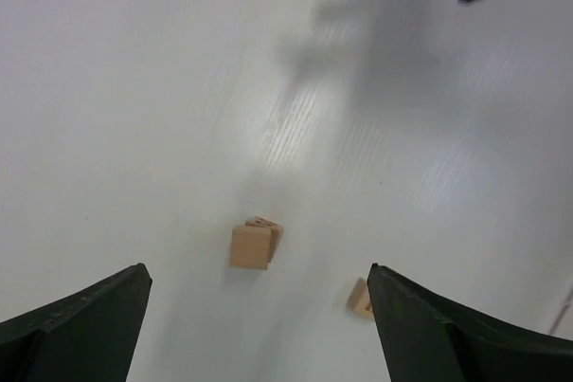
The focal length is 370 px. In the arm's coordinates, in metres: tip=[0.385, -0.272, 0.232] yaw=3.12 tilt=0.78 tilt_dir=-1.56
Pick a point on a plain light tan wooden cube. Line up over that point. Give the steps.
Plain light tan wooden cube: pixel (249, 248)
Spot straight below the gripper: (268, 235)
Gap right in the image ≈ -0.015 m
Gap up in the image ≈ -0.009 m
Image right, in the arm's axes = (cos(yaw), sin(yaw)) = (cos(3.12), sin(3.12)) = (-1.000, 0.022)
Image up, in the arm's axes = (-sin(yaw), cos(yaw)) = (-0.022, -1.000)
Move = gap right × image right + gap up × image up = -0.015 × (-1.000, 0.022) + (-0.009) × (-0.022, -1.000) = (0.015, 0.009) m
Goal = tip + move = (0.385, -0.272) + (0.015, 0.009) = (0.400, -0.263) m
Length of the move = √(0.015² + 0.009²) = 0.017 m
Lined up before moving (within 0.02 m)? 0.017 < 0.02, so yes
